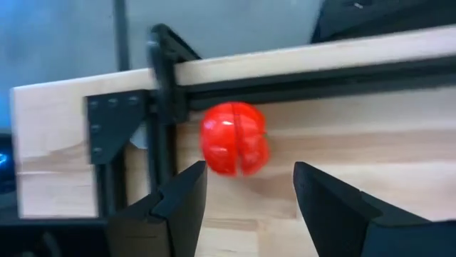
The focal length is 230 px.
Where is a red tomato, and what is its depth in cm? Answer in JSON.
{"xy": [233, 123], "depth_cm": 15.6}
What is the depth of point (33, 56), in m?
1.279
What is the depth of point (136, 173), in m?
0.222
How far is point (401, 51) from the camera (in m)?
0.169
